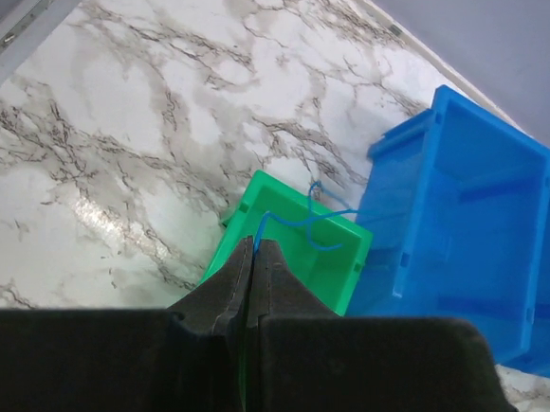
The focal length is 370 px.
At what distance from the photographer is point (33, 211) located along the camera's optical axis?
0.314 metres

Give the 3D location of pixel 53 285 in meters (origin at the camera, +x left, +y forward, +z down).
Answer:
(0.186, 0.310, 0.067)

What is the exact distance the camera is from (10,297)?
29.9 cm

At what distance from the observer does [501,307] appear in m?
0.352

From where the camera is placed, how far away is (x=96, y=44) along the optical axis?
352 millimetres

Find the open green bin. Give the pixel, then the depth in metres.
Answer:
[297, 245], 0.384 metres

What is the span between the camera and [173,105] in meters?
0.368

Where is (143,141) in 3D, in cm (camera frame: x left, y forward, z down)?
(12.5, 35.3, -6.2)

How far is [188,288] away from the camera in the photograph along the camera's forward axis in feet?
1.135

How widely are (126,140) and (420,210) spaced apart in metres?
0.272

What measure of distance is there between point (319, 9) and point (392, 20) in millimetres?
109

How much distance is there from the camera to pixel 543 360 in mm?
380

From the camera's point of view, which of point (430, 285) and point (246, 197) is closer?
point (246, 197)

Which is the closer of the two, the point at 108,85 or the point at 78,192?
the point at 78,192

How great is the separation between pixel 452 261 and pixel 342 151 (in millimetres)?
184

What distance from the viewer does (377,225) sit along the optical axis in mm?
354

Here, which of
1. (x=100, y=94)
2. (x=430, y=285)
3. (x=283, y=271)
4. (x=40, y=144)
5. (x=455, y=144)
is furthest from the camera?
(x=430, y=285)

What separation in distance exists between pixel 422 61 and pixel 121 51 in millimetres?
371
